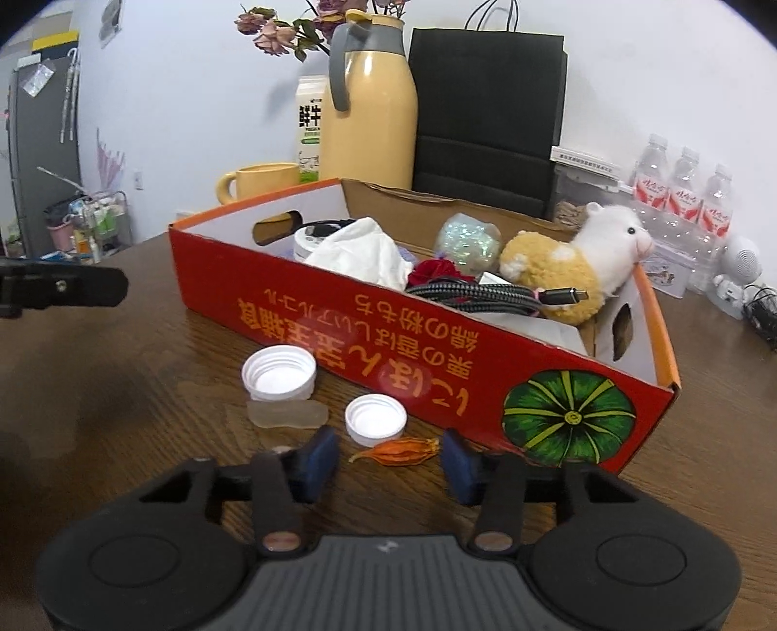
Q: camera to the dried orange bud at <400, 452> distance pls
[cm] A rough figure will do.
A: Around 16 centimetres
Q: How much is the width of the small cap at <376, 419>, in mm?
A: Around 32 millimetres
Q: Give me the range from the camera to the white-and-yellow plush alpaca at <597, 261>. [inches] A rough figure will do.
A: Around 9 inches
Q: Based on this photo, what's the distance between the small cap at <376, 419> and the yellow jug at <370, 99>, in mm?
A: Around 411 millimetres
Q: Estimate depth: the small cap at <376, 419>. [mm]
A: Around 177 millimetres
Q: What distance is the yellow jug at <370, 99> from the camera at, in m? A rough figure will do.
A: Around 0.38 metres
